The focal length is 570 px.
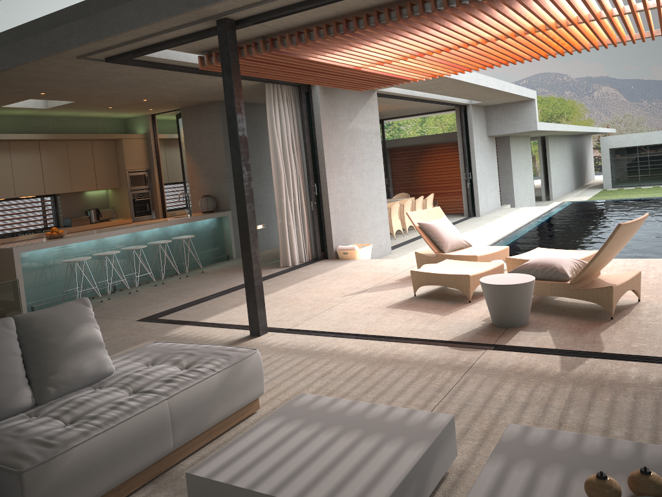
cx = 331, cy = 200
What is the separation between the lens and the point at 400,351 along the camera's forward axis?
4.54 metres

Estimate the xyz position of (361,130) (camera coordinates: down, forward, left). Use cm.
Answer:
(-131, 1065, -56)

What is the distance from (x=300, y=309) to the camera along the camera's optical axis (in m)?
6.35

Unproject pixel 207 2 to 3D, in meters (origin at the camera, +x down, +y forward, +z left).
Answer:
(-1.65, 4.77, 1.03)

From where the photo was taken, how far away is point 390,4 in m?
5.28

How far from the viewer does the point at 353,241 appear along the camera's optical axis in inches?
400

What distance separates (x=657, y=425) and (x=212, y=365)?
2.45 m

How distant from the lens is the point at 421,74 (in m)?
8.54

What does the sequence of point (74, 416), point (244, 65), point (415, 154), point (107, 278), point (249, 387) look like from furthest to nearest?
point (415, 154)
point (107, 278)
point (244, 65)
point (249, 387)
point (74, 416)

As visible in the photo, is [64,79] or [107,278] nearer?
[64,79]

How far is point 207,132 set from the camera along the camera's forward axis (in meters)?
10.8

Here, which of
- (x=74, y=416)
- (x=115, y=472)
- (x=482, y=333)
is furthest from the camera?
(x=482, y=333)

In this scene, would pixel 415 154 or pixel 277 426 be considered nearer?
pixel 277 426

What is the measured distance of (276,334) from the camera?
17.6 feet

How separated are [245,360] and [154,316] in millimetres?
3424

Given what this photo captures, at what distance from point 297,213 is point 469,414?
627cm

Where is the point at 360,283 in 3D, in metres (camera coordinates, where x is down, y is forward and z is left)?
(1.07, 7.43, -0.38)

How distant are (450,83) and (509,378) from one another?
851 cm

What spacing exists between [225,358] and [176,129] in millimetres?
10471

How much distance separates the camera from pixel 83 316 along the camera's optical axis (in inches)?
133

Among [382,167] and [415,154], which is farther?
[415,154]

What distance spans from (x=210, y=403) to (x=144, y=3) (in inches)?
143

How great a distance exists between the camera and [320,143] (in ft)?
31.2
